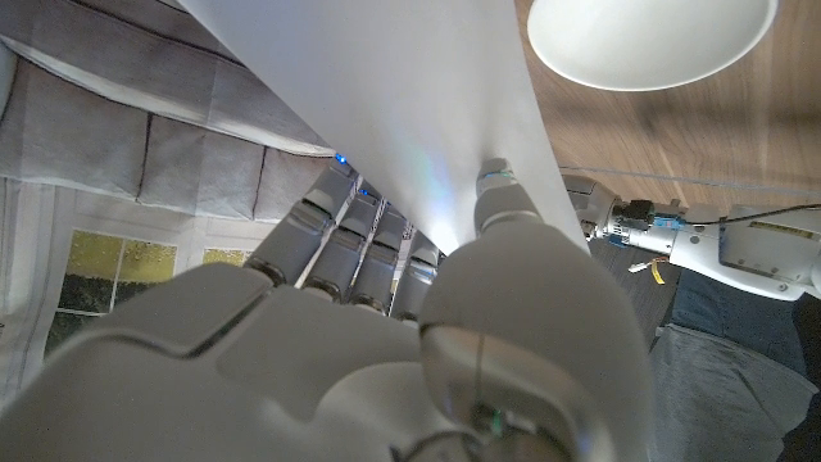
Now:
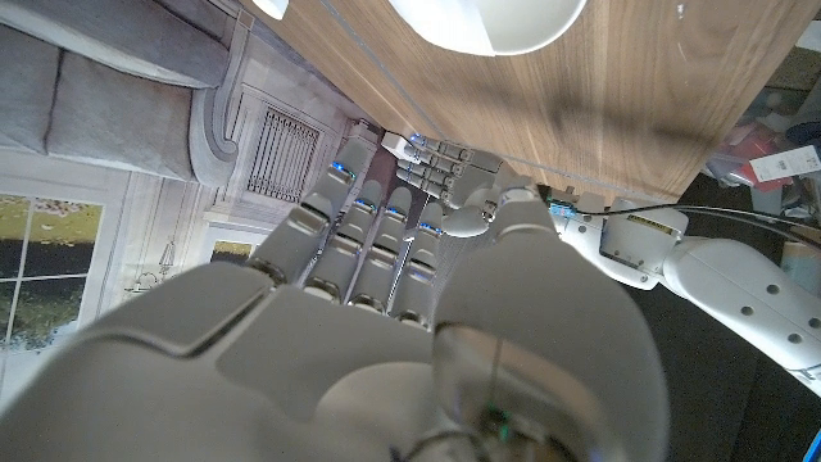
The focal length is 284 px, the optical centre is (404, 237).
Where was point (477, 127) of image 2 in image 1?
[592, 149]
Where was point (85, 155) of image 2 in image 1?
[272, 216]
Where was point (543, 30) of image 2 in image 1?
[701, 64]
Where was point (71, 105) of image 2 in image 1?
[267, 182]
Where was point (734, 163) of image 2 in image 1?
out of view
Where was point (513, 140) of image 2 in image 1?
[638, 156]
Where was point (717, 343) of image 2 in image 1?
out of view
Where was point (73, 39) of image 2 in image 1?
[271, 137]
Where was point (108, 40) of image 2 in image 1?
[289, 133]
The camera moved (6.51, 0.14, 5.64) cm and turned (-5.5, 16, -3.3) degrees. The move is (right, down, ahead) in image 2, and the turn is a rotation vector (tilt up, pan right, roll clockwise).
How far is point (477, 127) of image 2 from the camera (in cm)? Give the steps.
Same point in image 1: (592, 149)
Lens distortion: small, but non-square pixels can throw off triangulation
Depth by eye ≈ 53.9 cm
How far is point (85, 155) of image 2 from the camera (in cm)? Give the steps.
Same point in image 1: (272, 216)
Lens distortion: small
Without the rotation = (272, 216) rotated by (5.5, -16, 3.3) degrees = (157, 169)
Shift in x = 157 - 85 = 72 px
Pixels from centre = 157 - 404 = -247 px
Depth = (focal length * move right - pixels from centre * move ahead) / shift = (284 * 6.51 - (-247) * 5.64) / 72 = (1848.84 - (-1393.08)) / 72 = 3241.92 / 72 = 45.0 cm
